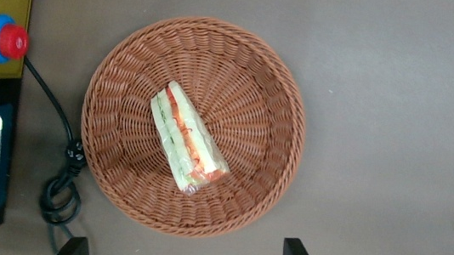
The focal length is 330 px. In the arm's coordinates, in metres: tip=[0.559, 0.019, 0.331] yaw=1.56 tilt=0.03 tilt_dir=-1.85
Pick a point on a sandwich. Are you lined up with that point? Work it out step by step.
Sandwich: at (188, 138)
Spot straight below the gripper: (206, 153)
Offset right in the picture ≈ -0.022 m
Offset up in the picture ≈ 0.016 m
Picture right, in the arm's axes = (cos(yaw), sin(yaw)) = (cos(1.56), sin(1.56)) = (0.011, 1.000)
Picture up, in the arm's axes = (-sin(yaw), cos(yaw)) = (-1.000, 0.011)
Move = offset right × picture right + offset up × picture up = -0.022 × (0.011, 1.000) + 0.016 × (-1.000, 0.011) = (-0.016, -0.022) m
Goal = tip + move = (0.559, 0.019) + (-0.016, -0.022) = (0.543, -0.003) m
Length of the move = √((-0.016)² + (-0.022)²) = 0.027 m
Lined up (within 0.02 m)? 0.027 ≥ 0.02, so no
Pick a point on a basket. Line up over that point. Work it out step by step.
Basket: at (263, 82)
Spot straight below the gripper: (206, 153)
Offset right in the picture ≈ 0.075 m
Offset up in the picture ≈ 0.080 m
Picture right, in the arm's axes = (cos(yaw), sin(yaw)) = (cos(1.56), sin(1.56)) = (0.011, 1.000)
Picture up, in the arm's axes = (-sin(yaw), cos(yaw)) = (-1.000, 0.011)
Move = offset right × picture right + offset up × picture up = 0.075 × (0.011, 1.000) + 0.080 × (-1.000, 0.011) = (-0.079, 0.076) m
Goal = tip + move = (0.559, 0.019) + (-0.079, 0.076) = (0.480, 0.095) m
Length of the move = √((-0.079)² + 0.076²) = 0.110 m
Lined up before moving (within 0.02 m)? 0.110 ≥ 0.02, so no
